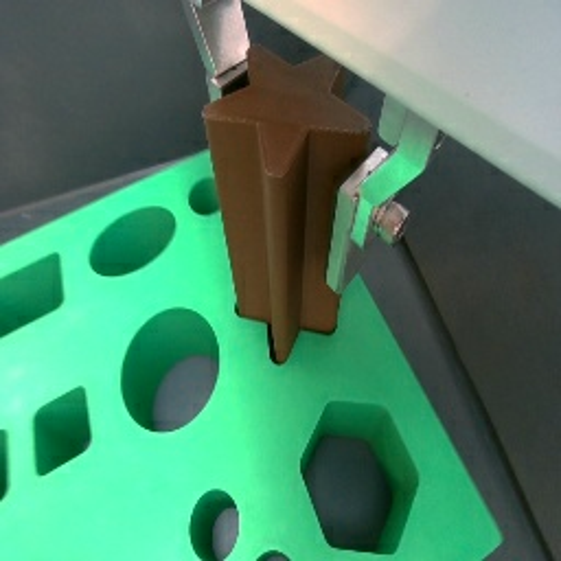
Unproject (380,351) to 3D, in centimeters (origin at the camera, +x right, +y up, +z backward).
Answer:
(5.6, -2.8, -17.9)

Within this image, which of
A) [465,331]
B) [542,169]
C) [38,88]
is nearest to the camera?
[542,169]

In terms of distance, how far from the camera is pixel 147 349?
0.20m

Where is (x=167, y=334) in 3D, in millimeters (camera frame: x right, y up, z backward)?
(-65, -25, -208)

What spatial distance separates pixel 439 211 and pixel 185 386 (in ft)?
0.66

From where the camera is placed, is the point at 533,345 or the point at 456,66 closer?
the point at 456,66

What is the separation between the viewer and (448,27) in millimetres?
64

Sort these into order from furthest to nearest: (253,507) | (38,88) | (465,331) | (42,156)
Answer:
(42,156) → (38,88) → (465,331) → (253,507)

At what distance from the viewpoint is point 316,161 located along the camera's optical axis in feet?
0.39

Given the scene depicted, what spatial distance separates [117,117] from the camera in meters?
0.28

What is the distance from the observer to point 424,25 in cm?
6.7

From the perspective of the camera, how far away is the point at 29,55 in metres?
0.24

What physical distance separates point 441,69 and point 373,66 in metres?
0.01

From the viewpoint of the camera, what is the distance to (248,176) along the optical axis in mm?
124

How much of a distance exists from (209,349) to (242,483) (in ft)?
0.26

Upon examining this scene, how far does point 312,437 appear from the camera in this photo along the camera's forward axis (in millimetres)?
169

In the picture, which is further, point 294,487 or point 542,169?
point 294,487

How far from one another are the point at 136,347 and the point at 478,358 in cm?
20.8

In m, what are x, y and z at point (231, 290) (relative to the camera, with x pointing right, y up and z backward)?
(-0.025, -0.004, -0.199)

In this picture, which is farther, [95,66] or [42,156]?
[42,156]

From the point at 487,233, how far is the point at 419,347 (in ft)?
0.23

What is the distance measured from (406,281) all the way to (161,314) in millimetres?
175

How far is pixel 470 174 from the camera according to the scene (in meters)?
0.23
